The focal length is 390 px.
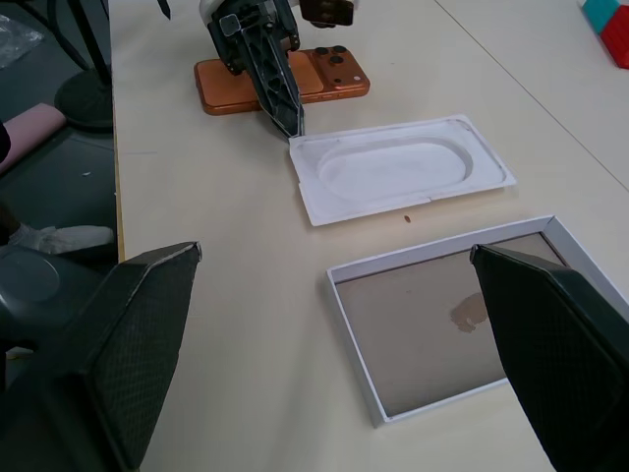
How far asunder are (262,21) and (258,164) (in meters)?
0.109

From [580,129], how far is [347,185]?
255 mm

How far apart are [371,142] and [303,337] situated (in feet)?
0.632

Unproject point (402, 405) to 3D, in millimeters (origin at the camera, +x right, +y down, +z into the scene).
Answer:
(52, 95, 214)

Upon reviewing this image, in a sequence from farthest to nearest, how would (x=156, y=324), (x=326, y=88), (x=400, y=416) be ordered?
(x=326, y=88) > (x=400, y=416) > (x=156, y=324)

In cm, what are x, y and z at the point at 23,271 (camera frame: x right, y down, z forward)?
(-27.4, 3.5, 36.6)

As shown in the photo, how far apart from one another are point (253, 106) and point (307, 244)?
15.1 cm

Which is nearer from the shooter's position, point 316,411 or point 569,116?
point 316,411

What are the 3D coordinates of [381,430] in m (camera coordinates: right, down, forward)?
(0.039, 0.105, 0.208)

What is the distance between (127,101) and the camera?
36.9cm

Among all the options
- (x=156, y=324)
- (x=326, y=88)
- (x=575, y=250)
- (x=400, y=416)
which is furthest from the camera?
(x=326, y=88)

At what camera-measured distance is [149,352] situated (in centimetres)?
6.8

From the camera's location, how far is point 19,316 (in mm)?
346

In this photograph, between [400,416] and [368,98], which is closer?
[400,416]

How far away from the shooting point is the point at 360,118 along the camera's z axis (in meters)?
0.371

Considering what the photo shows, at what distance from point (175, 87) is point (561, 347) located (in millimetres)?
404

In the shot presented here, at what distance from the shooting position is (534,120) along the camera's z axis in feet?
1.260

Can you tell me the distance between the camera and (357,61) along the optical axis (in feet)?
1.432

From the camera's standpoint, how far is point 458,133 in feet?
1.191

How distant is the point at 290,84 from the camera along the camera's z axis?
0.307 metres

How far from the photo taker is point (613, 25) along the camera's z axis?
47.5 cm

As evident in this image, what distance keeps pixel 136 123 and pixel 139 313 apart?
1.097 feet
